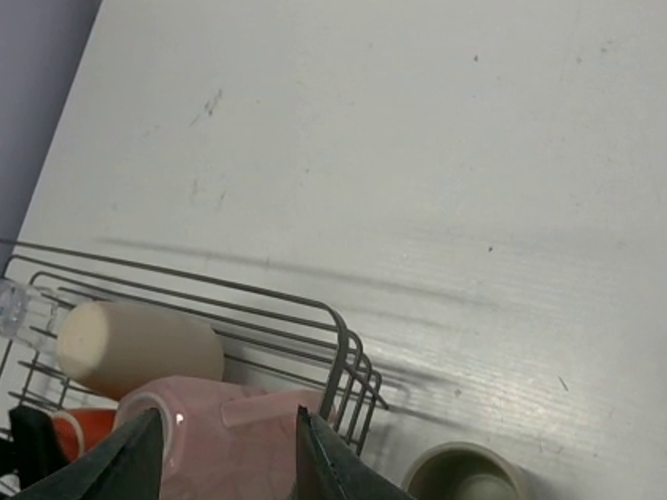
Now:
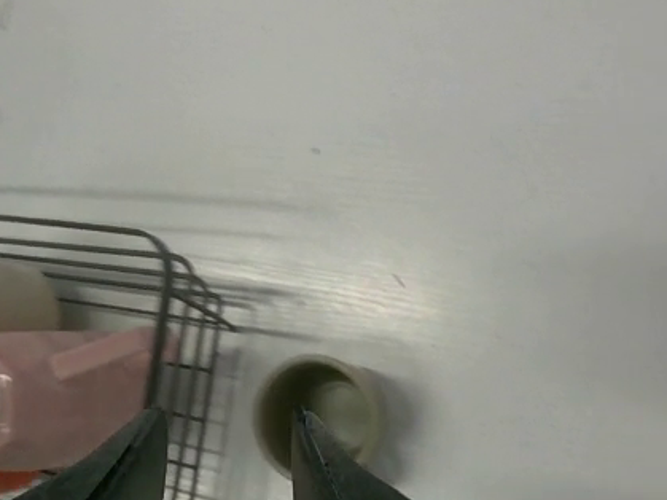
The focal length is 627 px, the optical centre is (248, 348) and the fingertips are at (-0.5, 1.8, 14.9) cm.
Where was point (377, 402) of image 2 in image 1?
out of view
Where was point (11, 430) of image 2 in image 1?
[177, 465]
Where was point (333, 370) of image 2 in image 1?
[486, 461]
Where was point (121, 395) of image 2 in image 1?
[275, 452]
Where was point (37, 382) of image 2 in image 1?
[205, 426]
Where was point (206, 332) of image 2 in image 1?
[362, 406]
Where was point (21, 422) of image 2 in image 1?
[186, 460]
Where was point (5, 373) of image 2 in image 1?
[180, 413]
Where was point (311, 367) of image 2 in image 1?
[463, 455]
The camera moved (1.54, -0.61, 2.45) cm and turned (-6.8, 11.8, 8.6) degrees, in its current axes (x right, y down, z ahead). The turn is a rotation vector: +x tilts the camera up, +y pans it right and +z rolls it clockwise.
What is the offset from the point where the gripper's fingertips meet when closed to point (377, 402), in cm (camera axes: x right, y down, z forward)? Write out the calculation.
In image 1: out of view, so can't triangulate
Depth ≈ 31.7 cm
Right of the camera = (x − centre x) × depth ÷ focal length = (377 − 248) × 31.7 ÷ 627 = 6.5 cm
Down from the camera = (y − centre y) × depth ÷ focal length = (402 − 348) × 31.7 ÷ 627 = 2.7 cm
From the fingertips = (right, down, depth) − fingertips = (6.5, 2.7, 31.7) − (-0.5, 1.8, 14.9) = (7.0, 0.9, 16.8) cm
Between the fingers? no
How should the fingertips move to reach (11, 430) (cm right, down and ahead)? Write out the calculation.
In image 1: (177, 465)
Lens distortion: small
Without the rotation = (177, 465) rotated by (6.8, -11.8, -8.6) degrees = (57, 412)
Disparity in x = 57 − 11 = 46 px
Pixels from centre = 57 − 248 = -191 px
Depth = (focal length × move right − pixels from centre × move ahead) ÷ disparity = (627 × 1.54 − (-191) × 2.45) ÷ 46 = (965.58 − (-467.95)) ÷ 46 = 1433.53 ÷ 46 = 31.2 cm
Right of the camera = (x − centre x) × depth ÷ focal length = (11 − 248) × 31.2 ÷ 627 = -11.8 cm
Down from the camera = (y − centre y) × depth ÷ focal length = (430 − 348) × 31.2 ÷ 627 = 4.1 cm
From the fingertips = (right, down, depth) − fingertips = (-11.8, 4.1, 31.2) − (-0.5, 1.8, 14.9) = (-11.3, 2.3, 16.3) cm
Between the fingers? no
